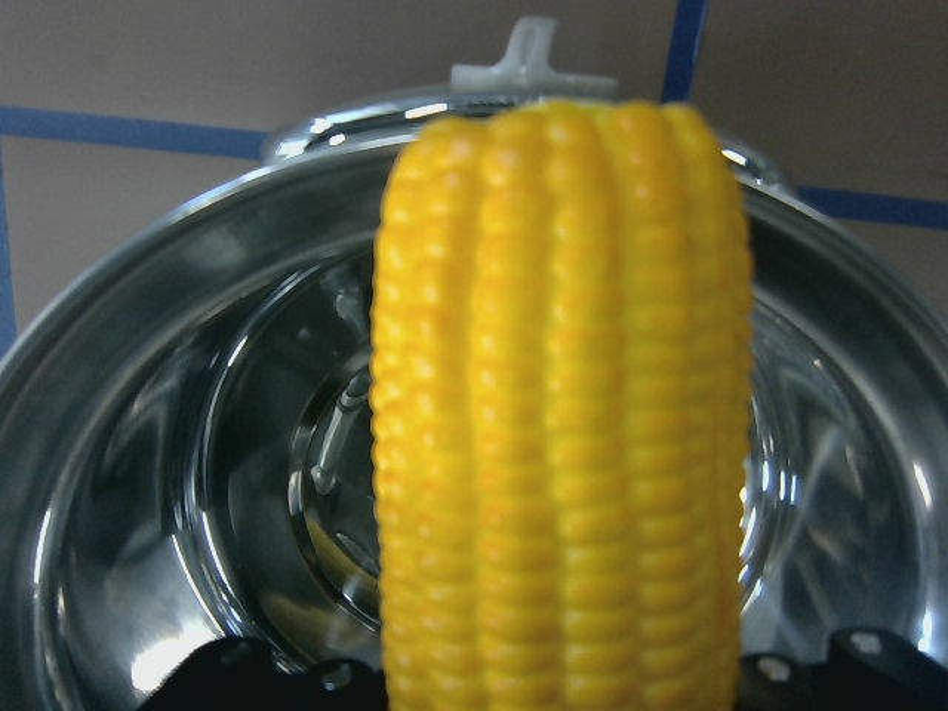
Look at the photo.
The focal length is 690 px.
Input: Is the fingertip distance to the corn at (x=560, y=310) shorter than 15 centimeters?
Output: Yes.
